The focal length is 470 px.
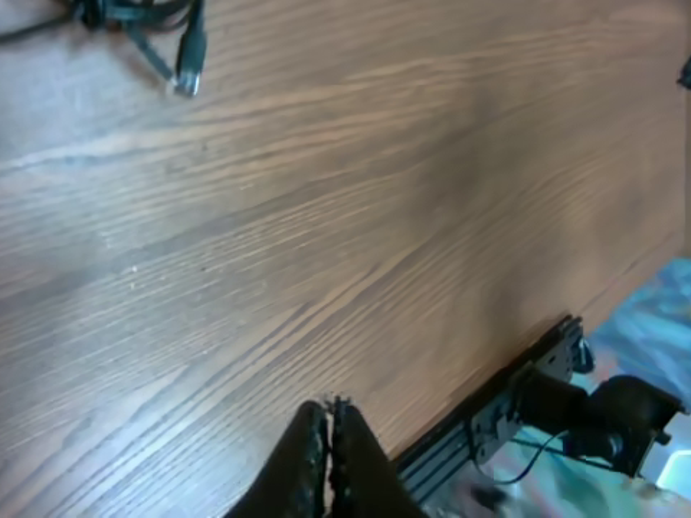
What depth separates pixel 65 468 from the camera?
0.960 feet

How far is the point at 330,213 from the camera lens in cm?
38.8

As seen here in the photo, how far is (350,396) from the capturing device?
43.1 cm

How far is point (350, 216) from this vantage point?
0.401 meters

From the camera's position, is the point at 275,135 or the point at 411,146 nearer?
the point at 275,135

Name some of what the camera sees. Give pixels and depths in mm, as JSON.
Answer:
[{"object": "black rail", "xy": [436, 456], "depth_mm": 492}]

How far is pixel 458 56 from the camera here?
1.482ft

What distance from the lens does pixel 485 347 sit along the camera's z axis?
1.803ft

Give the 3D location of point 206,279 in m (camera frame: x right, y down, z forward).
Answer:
(-0.099, 0.015, 0.332)

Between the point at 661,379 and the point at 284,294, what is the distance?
3.351 feet

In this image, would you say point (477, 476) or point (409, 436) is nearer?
point (409, 436)

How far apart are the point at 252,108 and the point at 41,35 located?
13.2cm

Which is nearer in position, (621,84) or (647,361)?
(621,84)

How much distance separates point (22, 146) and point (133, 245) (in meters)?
0.082

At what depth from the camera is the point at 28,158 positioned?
25.8 cm

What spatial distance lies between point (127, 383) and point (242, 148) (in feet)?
0.590

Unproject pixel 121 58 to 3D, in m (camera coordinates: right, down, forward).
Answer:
(-0.136, -0.122, 0.279)

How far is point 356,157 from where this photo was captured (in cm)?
39.6
